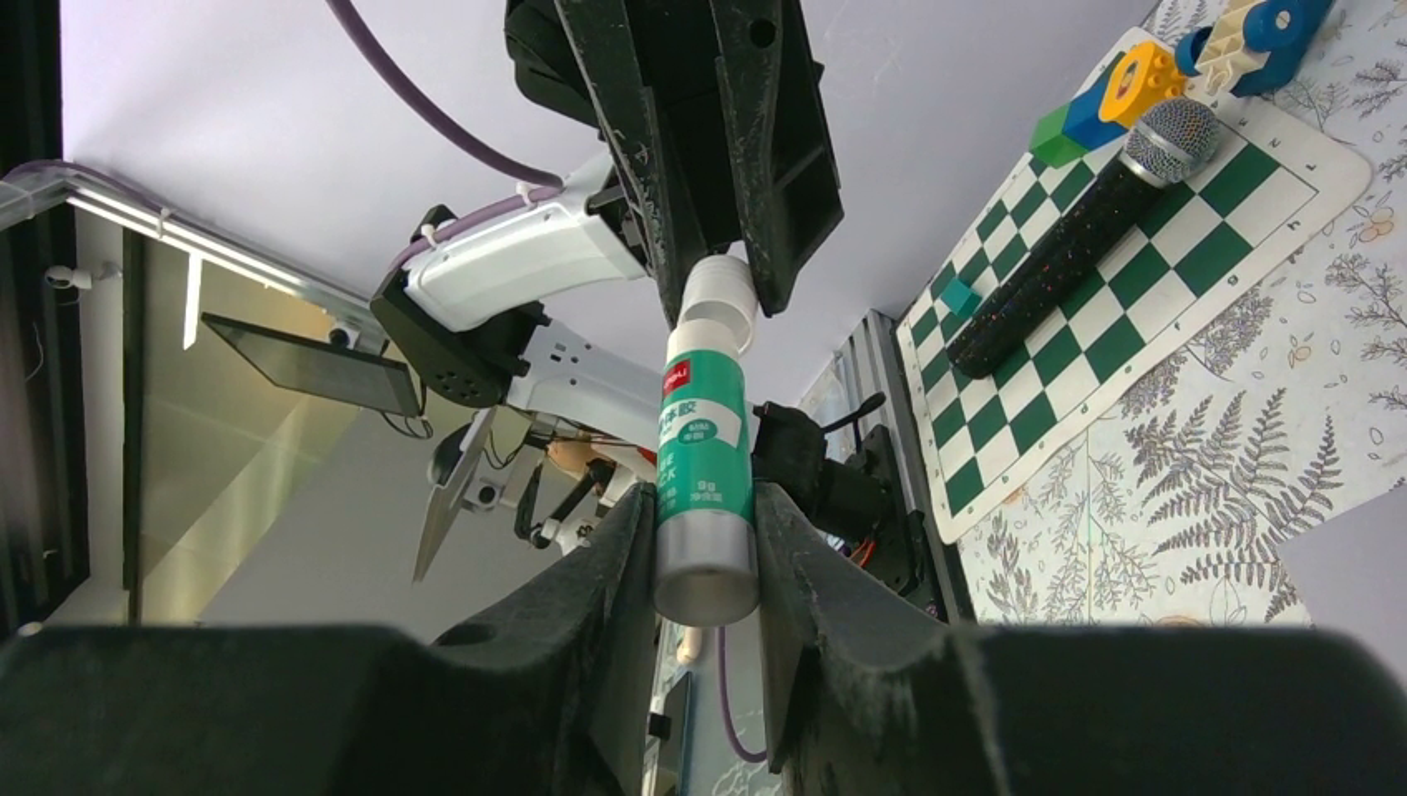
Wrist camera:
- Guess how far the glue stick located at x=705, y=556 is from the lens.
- Close to 12.0 centimetres.
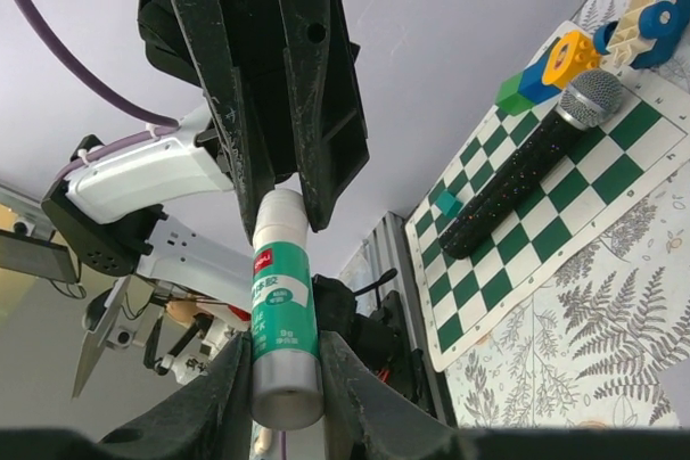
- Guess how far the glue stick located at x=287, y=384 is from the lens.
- Close to 12.1 centimetres.
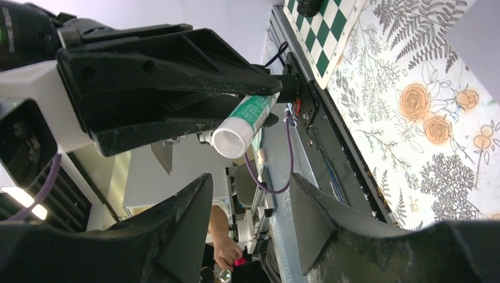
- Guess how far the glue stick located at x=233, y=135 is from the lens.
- Close to 13.4 centimetres.
